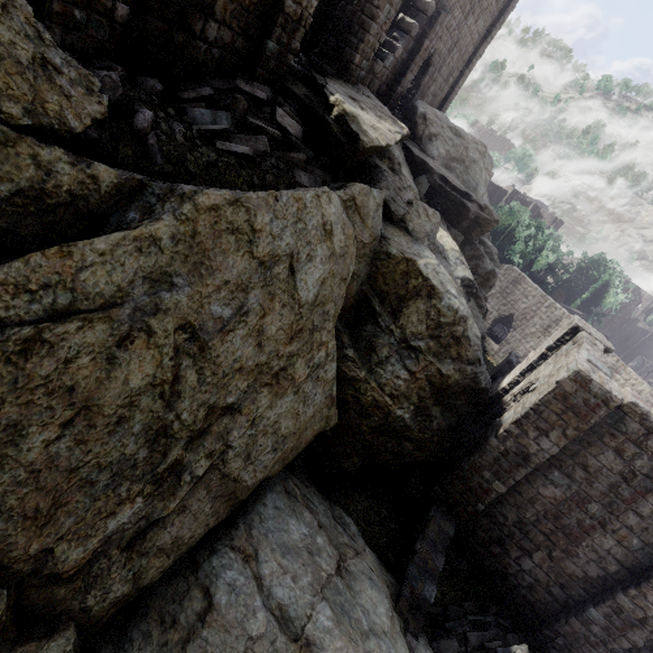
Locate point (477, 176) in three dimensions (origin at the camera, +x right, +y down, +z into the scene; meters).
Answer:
(8.02, -7.94, 21.97)

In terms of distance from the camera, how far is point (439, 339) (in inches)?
466

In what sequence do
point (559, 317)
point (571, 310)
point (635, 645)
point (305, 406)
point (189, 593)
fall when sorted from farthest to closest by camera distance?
point (571, 310)
point (559, 317)
point (635, 645)
point (305, 406)
point (189, 593)

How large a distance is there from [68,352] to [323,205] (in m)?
5.11

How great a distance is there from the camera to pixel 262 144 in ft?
30.5

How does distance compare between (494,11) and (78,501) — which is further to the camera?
(494,11)

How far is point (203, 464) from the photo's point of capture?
7.20 metres

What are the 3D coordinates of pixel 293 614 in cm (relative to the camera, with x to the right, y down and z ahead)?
(-60, 536, 777)

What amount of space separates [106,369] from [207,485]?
317cm

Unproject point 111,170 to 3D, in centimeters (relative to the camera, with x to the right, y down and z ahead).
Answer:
(-287, -209, 561)

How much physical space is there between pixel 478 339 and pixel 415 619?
23.8ft

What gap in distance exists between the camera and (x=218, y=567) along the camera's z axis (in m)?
7.90

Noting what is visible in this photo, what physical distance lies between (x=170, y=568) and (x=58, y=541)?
297 centimetres

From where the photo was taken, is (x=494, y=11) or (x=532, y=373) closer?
(x=532, y=373)

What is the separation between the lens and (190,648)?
7025 mm

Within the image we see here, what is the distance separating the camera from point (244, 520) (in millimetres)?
8778

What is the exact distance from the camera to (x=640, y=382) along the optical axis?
27.0 m

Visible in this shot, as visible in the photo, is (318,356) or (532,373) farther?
(532,373)

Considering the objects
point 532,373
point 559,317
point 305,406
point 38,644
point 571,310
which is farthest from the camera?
point 571,310

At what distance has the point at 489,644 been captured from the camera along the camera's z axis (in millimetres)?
11043

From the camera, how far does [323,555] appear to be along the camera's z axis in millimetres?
9112

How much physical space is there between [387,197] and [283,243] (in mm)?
6703

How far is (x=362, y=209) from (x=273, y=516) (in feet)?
24.7
